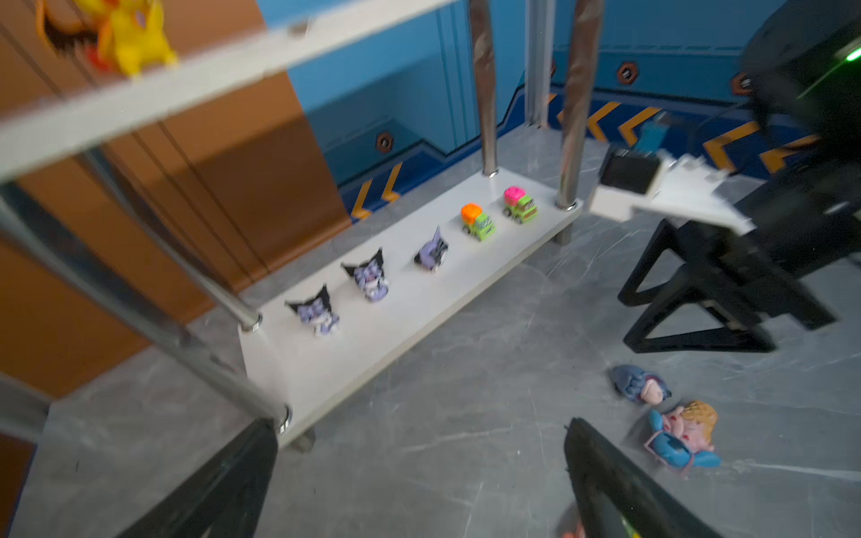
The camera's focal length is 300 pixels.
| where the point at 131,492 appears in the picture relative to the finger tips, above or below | Below. |
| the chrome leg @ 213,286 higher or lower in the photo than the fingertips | Higher. |
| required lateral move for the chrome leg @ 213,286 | Left. |
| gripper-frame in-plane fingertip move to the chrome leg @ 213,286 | Left 25 cm, then down 10 cm. |
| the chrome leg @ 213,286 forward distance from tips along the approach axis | 25 cm. |
